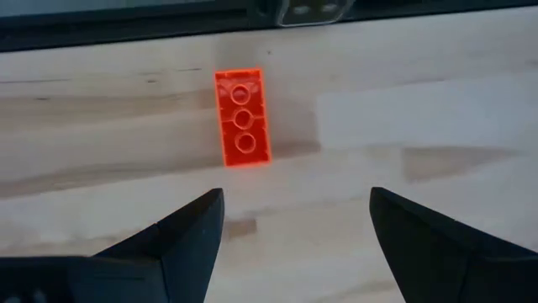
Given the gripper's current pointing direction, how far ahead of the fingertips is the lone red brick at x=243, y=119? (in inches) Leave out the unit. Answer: 3.2
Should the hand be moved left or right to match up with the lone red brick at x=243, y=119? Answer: left
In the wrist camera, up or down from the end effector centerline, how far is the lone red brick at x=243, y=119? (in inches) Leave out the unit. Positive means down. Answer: -0.5
